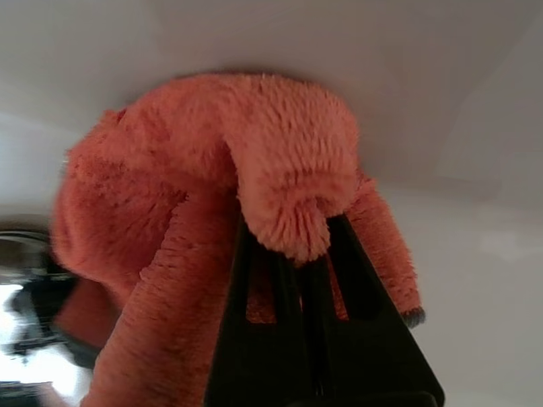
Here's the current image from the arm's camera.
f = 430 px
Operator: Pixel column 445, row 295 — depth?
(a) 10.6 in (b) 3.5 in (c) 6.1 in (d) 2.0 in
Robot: c
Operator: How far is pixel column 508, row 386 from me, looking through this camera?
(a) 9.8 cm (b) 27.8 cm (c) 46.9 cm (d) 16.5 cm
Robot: d
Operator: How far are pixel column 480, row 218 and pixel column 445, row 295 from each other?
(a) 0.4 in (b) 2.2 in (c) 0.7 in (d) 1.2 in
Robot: d
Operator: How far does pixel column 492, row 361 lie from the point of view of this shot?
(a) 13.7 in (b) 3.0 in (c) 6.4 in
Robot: c
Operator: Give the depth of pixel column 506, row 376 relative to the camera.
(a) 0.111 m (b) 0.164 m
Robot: b
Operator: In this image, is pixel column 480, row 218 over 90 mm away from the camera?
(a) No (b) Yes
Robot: b
